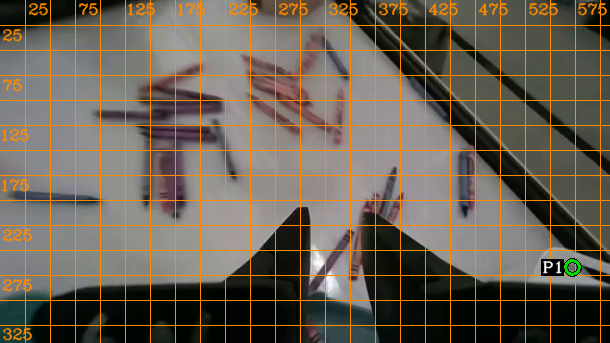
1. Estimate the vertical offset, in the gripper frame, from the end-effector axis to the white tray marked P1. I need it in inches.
In the gripper's frame, the white tray marked P1 sits relative to its pointing line, up or down, at 4.9 inches down.
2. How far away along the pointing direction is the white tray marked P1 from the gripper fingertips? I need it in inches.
Along the tool axis, the white tray marked P1 sits beyond the tool tip by 5.3 inches.
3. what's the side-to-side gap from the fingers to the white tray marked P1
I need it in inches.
The off-center distance of the white tray marked P1 from the gripper centerline is 9.1 inches to the right.
